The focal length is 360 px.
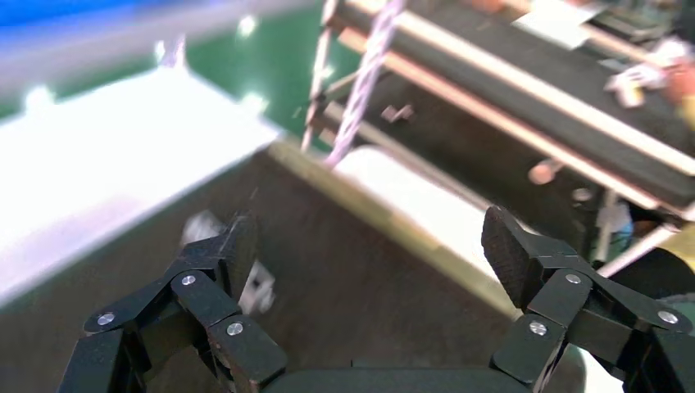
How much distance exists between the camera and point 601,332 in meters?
0.10

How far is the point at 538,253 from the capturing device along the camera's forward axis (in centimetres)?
12.0

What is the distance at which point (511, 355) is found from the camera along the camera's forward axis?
7.8 cm

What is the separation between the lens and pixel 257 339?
0.276 ft

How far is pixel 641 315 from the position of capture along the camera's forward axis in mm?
92

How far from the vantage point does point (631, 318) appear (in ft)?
0.31

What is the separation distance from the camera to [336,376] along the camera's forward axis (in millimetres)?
73

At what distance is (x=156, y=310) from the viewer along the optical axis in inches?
3.93
